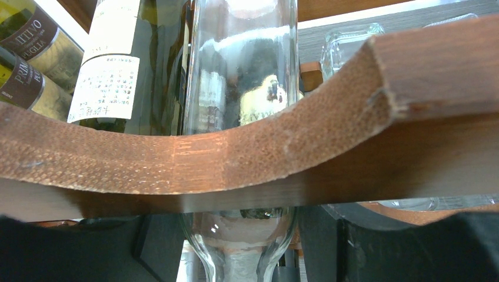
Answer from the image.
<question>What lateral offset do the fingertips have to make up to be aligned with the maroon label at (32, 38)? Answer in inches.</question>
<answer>The arm's lateral step to align the jaws with the maroon label at (32, 38) is 8.6 inches left.</answer>
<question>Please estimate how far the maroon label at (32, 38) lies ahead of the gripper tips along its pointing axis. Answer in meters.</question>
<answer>Moving straight along its axis, the tool tip reaches the level of the maroon label at (32, 38) after 0.169 meters.</answer>
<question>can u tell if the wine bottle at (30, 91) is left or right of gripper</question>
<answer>The side of the gripper that the wine bottle at (30, 91) is on is the left.</answer>
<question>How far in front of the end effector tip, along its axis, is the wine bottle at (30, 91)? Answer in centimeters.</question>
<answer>Along the gripper's pointing direction, the wine bottle at (30, 91) lies ahead of the fingertips by 10.8 centimeters.</answer>
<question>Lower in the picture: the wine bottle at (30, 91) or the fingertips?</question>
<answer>The fingertips are lower in the picture.</answer>
